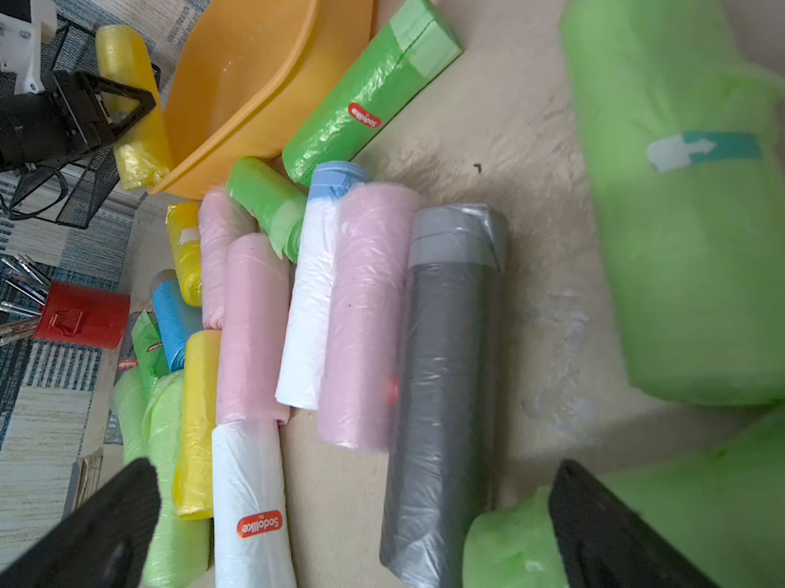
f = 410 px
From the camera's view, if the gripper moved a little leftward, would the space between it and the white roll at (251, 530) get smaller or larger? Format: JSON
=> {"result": "smaller"}
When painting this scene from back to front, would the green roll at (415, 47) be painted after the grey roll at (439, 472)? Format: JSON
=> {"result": "no"}
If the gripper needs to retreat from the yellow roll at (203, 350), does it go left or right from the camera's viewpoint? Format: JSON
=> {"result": "right"}
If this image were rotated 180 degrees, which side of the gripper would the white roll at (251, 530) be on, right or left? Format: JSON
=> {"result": "right"}
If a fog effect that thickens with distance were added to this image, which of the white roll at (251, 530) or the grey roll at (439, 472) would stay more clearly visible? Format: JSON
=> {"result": "the grey roll"}
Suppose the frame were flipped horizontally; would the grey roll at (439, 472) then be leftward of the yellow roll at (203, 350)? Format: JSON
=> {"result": "yes"}
